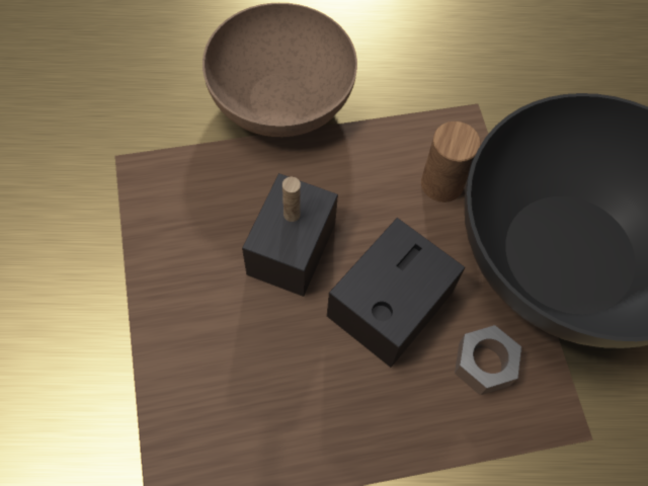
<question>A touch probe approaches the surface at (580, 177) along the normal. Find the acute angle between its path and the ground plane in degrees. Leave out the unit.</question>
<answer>47</answer>
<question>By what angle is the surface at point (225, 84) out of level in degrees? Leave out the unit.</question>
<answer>46</answer>
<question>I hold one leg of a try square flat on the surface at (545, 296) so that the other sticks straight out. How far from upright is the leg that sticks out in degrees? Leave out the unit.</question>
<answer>0</answer>
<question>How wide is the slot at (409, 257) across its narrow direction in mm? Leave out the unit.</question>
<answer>6</answer>
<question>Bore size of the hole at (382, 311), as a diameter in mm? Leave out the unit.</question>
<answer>14</answer>
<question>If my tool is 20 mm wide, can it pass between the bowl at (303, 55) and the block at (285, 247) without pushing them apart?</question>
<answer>yep</answer>
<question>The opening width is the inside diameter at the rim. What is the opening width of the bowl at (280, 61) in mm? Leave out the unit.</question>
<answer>114</answer>
